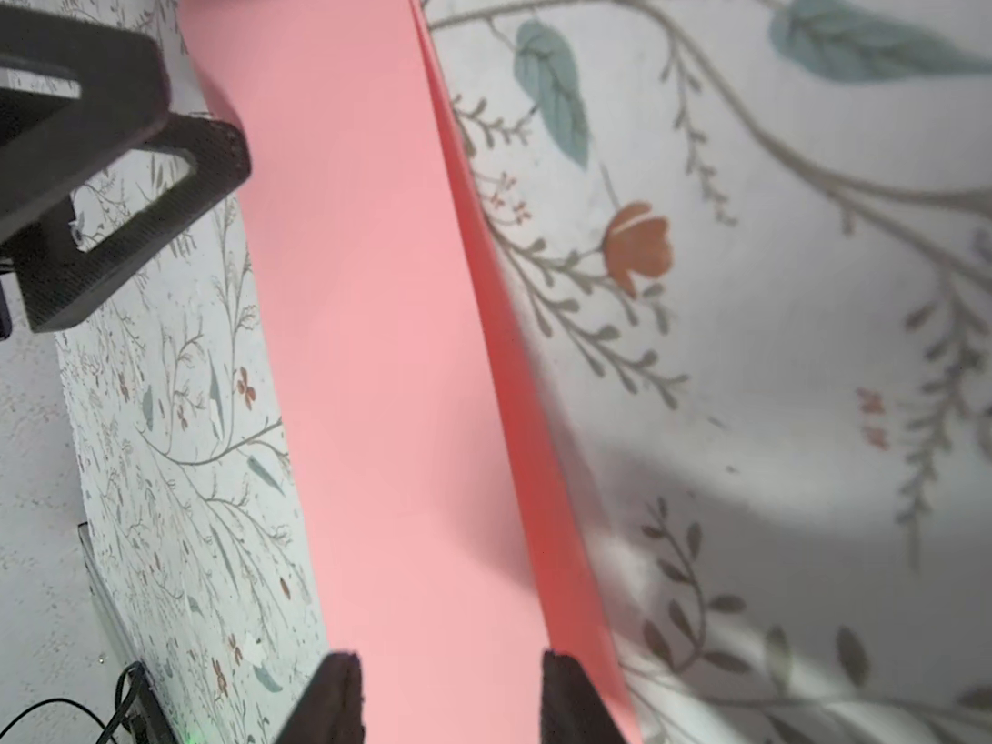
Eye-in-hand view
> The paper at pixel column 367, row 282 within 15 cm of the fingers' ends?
yes
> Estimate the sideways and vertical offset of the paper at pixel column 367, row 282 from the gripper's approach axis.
left: 1.8 cm / up: 3.6 cm
